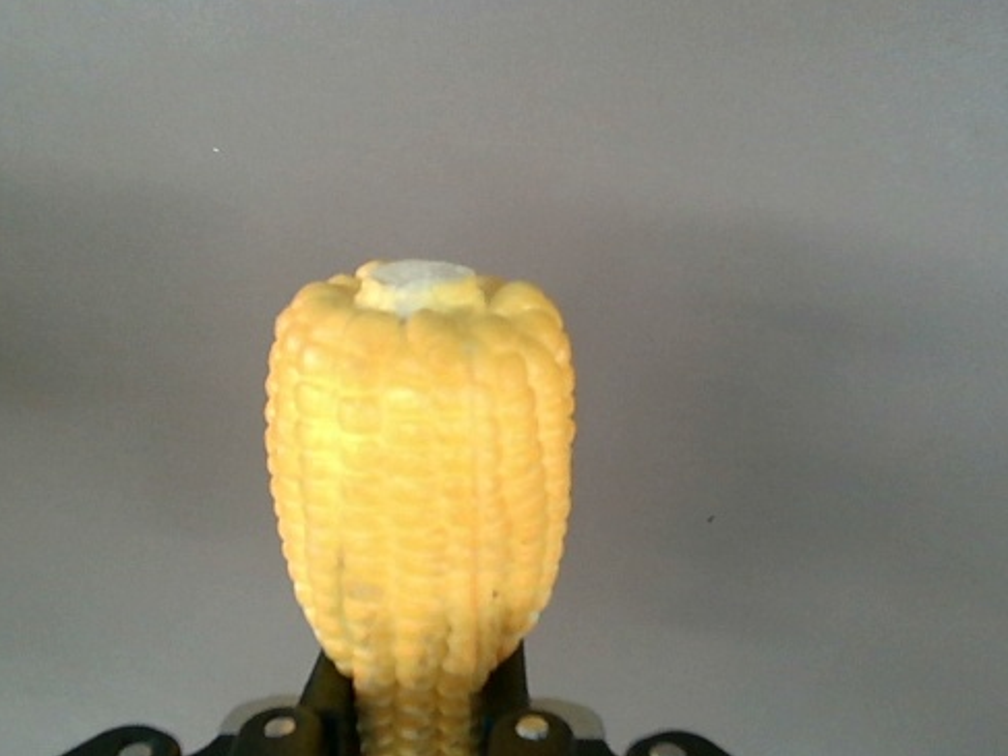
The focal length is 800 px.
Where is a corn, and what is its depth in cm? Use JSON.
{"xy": [421, 384], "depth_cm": 11.1}
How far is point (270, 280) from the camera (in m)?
0.348
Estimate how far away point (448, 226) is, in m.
0.338
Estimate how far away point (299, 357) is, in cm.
11.7
